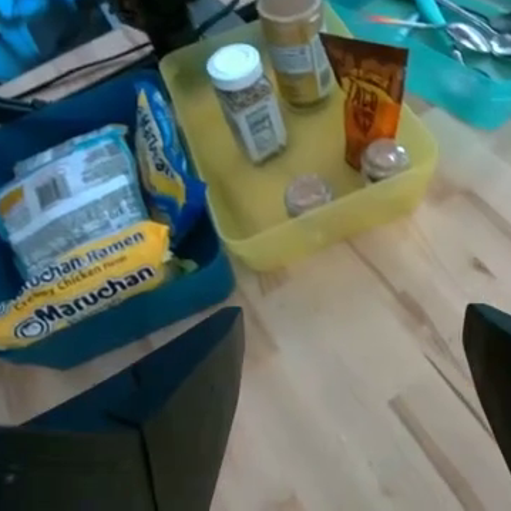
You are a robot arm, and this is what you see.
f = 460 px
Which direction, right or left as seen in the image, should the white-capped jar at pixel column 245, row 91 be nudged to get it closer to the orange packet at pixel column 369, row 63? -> Right.
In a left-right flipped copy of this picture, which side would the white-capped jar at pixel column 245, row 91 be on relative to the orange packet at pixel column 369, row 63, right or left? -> Right.
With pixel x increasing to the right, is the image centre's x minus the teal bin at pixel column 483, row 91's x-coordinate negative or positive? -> Negative.
